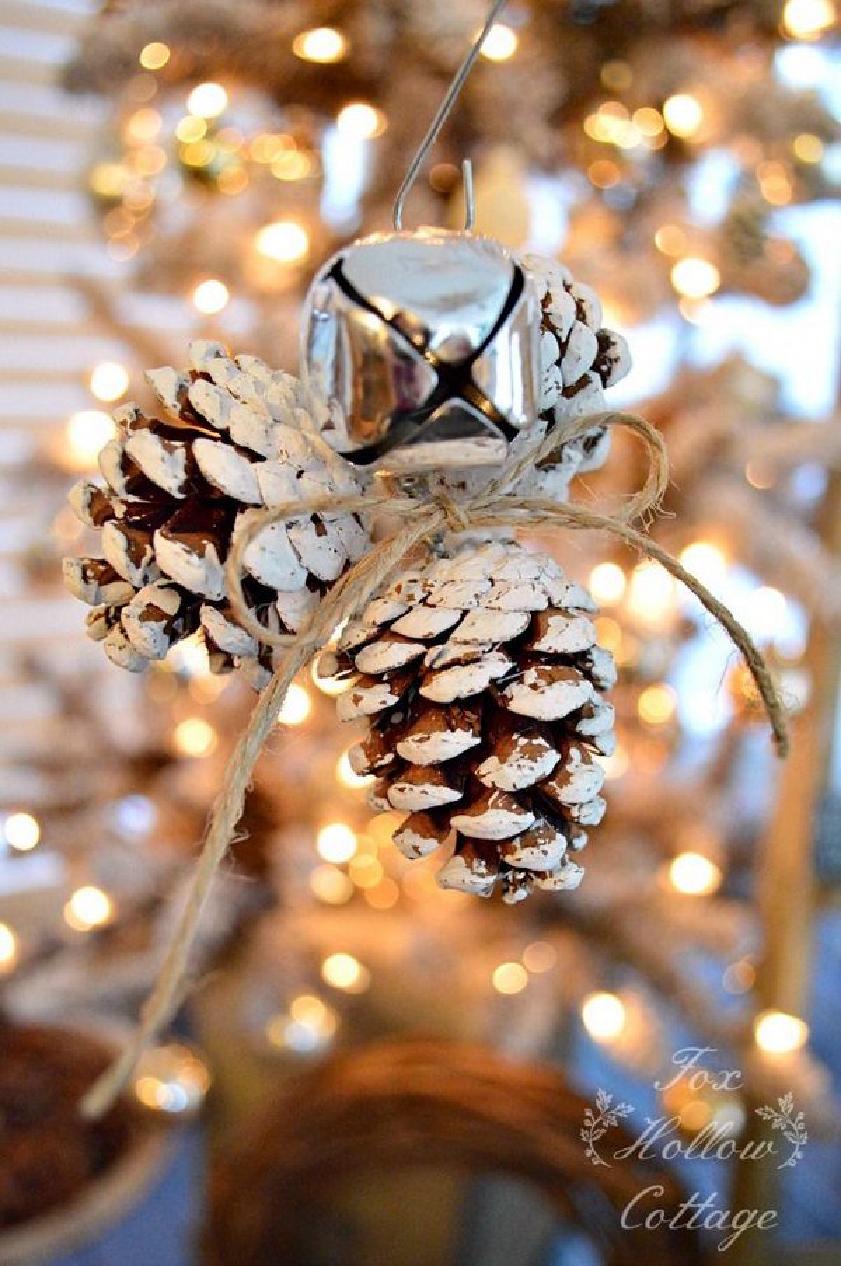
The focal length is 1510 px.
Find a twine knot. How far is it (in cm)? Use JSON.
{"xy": [358, 592], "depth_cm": 20.1}
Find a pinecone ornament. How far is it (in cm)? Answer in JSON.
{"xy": [482, 715], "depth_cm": 20.5}
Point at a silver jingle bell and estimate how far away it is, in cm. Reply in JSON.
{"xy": [422, 349], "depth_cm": 18.8}
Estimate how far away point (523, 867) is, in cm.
20.2
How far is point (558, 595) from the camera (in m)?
0.206
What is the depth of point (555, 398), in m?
0.210
